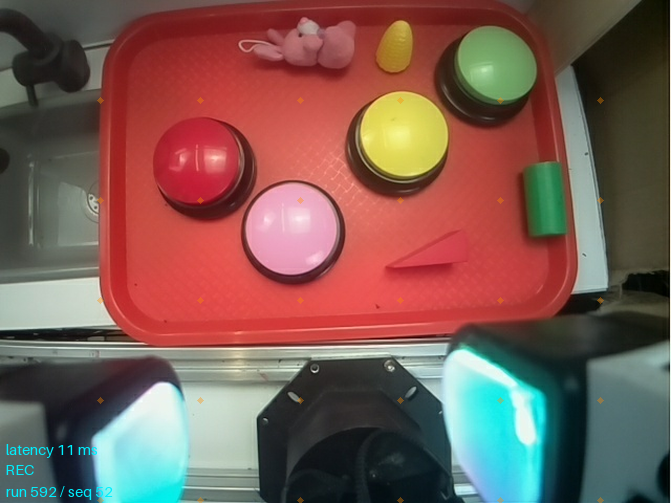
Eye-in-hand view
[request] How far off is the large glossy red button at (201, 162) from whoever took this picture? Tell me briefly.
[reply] 27.0 cm, roughly.
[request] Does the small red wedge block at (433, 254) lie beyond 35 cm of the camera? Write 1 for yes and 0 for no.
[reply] 0
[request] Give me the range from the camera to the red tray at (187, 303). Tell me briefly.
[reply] Roughly 30.2 cm.
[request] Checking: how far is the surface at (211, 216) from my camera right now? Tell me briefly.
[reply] Its depth is about 30.0 cm.
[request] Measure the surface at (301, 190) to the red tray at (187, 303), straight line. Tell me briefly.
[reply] It comes to 14.1 cm.
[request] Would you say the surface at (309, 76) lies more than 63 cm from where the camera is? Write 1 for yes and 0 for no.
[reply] 0
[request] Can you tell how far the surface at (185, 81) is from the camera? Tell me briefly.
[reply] About 31.2 cm.
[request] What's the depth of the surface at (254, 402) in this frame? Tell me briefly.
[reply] About 29.7 cm.
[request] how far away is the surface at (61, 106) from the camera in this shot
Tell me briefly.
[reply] 31.6 cm.
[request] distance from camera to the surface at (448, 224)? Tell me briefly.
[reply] The depth is 30.4 cm.
